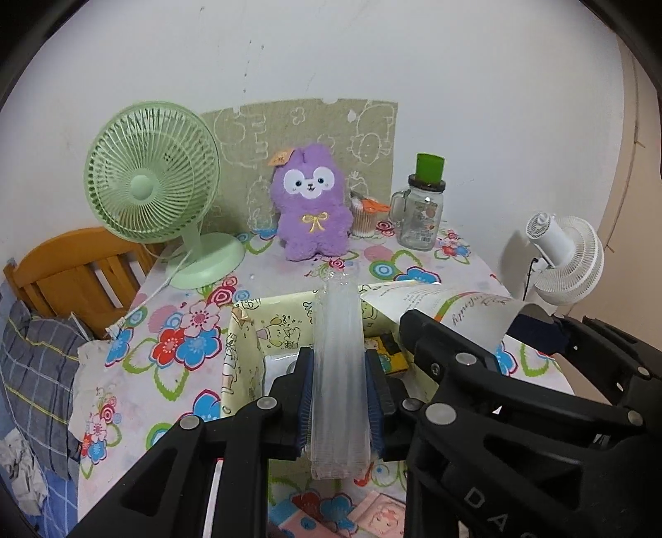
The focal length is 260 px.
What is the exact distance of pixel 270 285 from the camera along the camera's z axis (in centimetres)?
41.3

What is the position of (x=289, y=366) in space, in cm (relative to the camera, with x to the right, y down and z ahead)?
(-5.2, 9.0, 28.6)

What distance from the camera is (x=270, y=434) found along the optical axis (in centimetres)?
6.8

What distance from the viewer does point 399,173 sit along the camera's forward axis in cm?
51.6

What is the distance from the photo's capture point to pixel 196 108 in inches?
13.78

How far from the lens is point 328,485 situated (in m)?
0.192

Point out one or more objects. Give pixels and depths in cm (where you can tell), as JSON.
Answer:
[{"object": "white fan", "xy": [566, 261]}, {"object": "green desk fan", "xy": [153, 181], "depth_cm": 24.2}, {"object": "green lid", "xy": [430, 168], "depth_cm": 38.9}, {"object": "yellow cartoon-print box", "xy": [244, 344], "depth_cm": 23.3}, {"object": "long clear plastic pack", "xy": [336, 331]}]

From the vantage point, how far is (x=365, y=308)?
271mm

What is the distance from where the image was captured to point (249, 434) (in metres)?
0.062

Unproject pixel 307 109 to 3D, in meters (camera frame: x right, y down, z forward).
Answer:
(-0.051, -0.349, 0.402)

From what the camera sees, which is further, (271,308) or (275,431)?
(271,308)

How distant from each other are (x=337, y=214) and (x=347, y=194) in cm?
11.6

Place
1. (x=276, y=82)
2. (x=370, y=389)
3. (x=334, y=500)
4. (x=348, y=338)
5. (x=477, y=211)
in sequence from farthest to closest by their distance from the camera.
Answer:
1. (x=477, y=211)
2. (x=276, y=82)
3. (x=334, y=500)
4. (x=348, y=338)
5. (x=370, y=389)

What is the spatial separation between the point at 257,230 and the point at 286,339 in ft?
1.178

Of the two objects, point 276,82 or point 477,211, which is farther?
point 477,211

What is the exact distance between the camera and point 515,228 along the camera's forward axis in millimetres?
654

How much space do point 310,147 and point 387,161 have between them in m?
0.173

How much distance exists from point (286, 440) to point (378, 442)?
27 mm
